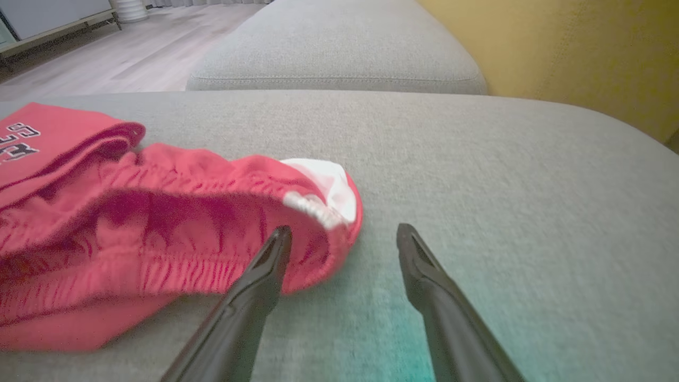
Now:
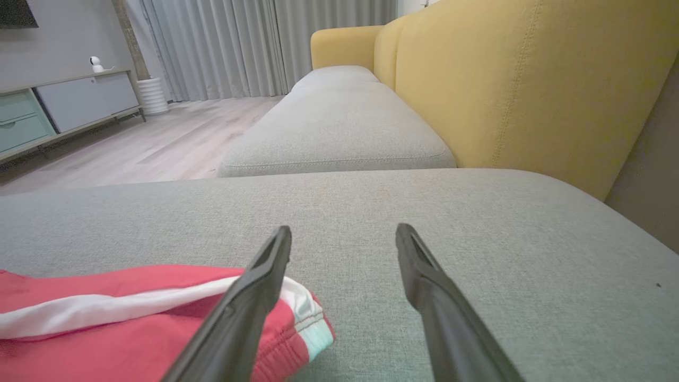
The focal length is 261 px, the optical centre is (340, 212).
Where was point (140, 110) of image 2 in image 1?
[114, 16]
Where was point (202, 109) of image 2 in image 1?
[186, 16]
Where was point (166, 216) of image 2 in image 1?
hidden
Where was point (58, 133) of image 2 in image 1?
[18, 41]
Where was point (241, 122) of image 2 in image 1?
[229, 33]
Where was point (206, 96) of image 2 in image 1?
[190, 2]
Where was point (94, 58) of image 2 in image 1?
out of view
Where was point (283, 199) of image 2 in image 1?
[254, 121]
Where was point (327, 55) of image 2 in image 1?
out of view
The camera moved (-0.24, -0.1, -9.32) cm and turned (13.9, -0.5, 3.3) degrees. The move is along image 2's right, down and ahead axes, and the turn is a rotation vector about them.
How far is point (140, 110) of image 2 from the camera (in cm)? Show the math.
In image 1: (114, 16)
Lens distortion: too large to triangulate
Estimated depth ≈ 255.1 cm
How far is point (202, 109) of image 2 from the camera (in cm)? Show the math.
In image 1: (186, 16)
Lens distortion: too large to triangulate
Estimated depth ≈ 295.6 cm
